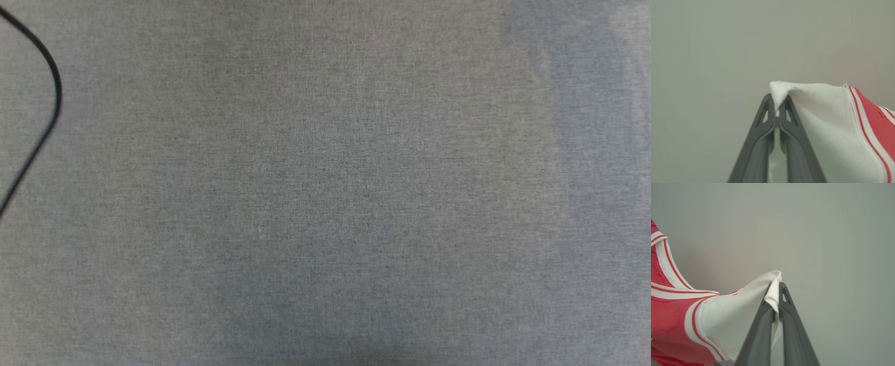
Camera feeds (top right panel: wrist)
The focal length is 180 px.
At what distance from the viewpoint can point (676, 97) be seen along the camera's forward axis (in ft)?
1.041

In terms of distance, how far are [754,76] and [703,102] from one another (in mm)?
105

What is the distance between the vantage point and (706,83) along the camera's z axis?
1.051 feet

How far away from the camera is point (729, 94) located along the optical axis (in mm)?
333

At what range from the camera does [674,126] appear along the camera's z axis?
0.330 m

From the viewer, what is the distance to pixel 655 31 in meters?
0.293

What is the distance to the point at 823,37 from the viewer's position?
13.35 inches

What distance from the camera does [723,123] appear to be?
347 mm

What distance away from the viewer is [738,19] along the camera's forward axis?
0.305 m

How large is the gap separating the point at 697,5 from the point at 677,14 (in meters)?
0.036

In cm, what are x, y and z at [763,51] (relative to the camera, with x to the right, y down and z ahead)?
(-1.7, -7.2, 32.3)

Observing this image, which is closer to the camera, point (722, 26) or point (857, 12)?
point (722, 26)

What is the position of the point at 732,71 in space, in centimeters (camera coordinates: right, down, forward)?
(-7.3, -3.6, 32.4)

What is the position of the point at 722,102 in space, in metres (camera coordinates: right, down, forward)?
(-0.093, 0.020, 0.334)

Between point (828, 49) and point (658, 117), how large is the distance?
33.8 centimetres

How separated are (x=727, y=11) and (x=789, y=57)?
0.134 m

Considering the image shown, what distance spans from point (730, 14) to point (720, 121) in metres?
0.195

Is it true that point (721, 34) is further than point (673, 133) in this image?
No

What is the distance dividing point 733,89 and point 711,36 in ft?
0.329

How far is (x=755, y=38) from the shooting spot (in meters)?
0.315

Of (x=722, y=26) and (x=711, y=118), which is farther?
(x=711, y=118)
